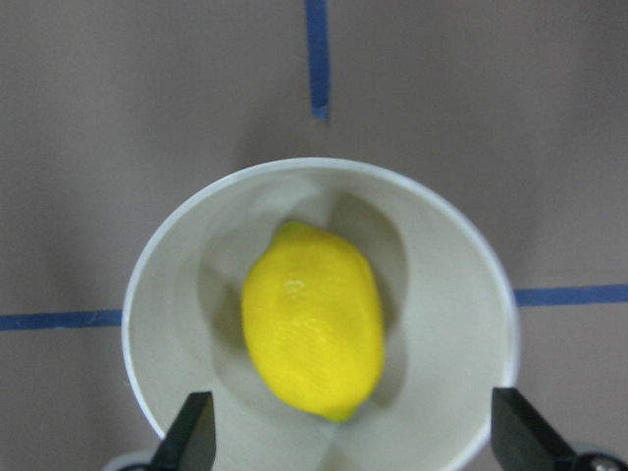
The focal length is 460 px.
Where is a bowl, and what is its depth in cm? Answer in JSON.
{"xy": [446, 295], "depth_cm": 21.1}
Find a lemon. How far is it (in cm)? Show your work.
Location: (314, 318)
Opposite edges: (286, 403), (343, 240)
Size in pixels = √((343 - 286)² + (403 - 240)²) = 173 px
True size ≈ 7.5 cm
Depth = focal length × true size / size in pixels = 460 × 7.5 / 173 = 19.9 cm
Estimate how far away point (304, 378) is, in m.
0.189
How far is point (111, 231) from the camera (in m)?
0.244
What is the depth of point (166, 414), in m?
0.191
